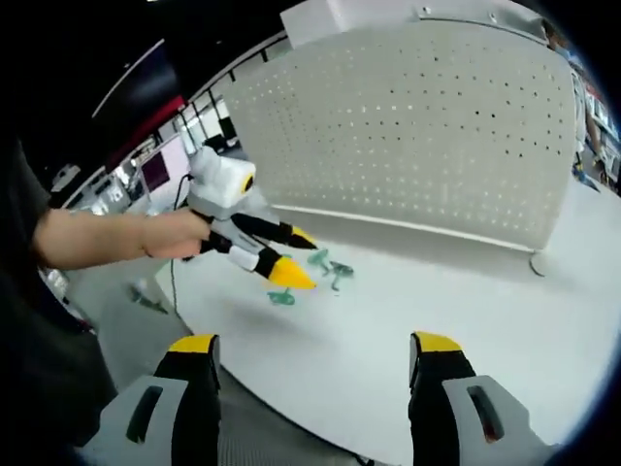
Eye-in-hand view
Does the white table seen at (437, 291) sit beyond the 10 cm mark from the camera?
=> Yes.
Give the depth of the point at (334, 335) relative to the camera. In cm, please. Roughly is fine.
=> Looks like 26 cm.
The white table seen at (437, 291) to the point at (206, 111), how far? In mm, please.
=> roughly 5771 mm
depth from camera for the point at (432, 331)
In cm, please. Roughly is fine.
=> Close to 22 cm.
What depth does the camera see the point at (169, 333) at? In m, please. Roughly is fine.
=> 0.33 m.
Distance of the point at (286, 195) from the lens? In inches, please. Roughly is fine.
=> Maybe 21 in.
